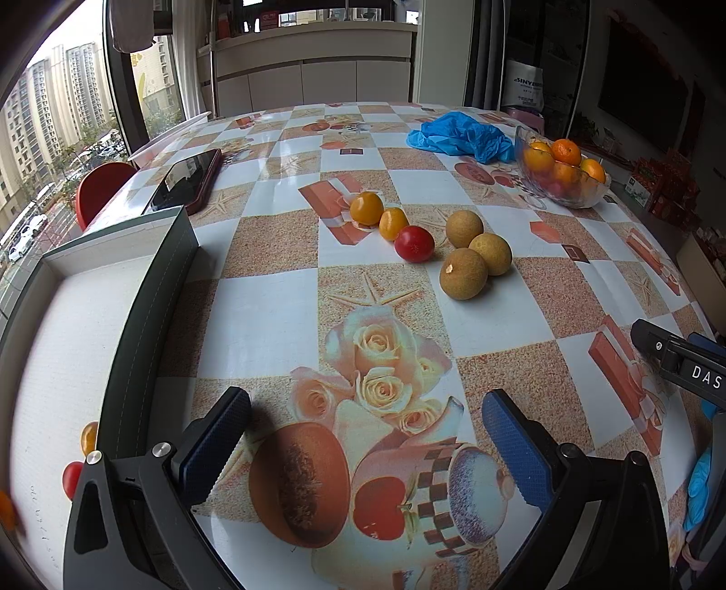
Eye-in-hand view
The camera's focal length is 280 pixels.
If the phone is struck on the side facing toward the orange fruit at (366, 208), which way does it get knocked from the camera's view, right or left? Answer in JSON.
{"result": "left"}
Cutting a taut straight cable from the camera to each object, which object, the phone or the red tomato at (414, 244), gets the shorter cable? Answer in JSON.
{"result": "the red tomato"}
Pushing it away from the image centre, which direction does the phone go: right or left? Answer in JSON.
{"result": "left"}
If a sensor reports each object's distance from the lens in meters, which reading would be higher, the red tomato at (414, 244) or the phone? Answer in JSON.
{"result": "the phone"}
